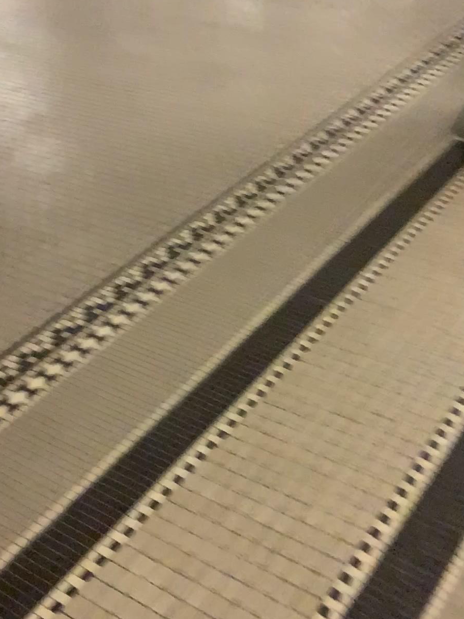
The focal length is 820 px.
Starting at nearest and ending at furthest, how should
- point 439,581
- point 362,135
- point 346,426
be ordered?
1. point 439,581
2. point 346,426
3. point 362,135

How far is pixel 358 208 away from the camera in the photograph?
2667 millimetres

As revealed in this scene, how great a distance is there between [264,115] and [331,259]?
3.89ft

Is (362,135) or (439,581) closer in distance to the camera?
(439,581)

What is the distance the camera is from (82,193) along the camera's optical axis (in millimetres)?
2917

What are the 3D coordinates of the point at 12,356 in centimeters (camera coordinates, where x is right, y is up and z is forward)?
(-57, -12, 215)

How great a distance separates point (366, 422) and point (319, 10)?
3349 mm

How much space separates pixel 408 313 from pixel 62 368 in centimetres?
91

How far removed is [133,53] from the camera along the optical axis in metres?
4.18

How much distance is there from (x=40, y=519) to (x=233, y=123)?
6.86 ft

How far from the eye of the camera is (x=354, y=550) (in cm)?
156

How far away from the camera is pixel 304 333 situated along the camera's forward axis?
2.14 m

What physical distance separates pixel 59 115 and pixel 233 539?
2438 millimetres

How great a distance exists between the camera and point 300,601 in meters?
1.48

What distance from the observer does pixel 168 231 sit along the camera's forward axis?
8.65 feet

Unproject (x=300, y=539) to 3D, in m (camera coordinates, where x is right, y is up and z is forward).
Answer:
(0.13, -0.44, 1.59)

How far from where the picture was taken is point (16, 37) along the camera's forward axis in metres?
4.54

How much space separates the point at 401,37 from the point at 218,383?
2.74 meters

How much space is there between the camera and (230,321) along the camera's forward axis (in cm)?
220

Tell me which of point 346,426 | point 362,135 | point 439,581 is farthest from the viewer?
point 362,135

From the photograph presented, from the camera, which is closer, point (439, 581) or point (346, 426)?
point (439, 581)

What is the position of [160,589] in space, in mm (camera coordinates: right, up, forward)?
(-132, -516, 1522)
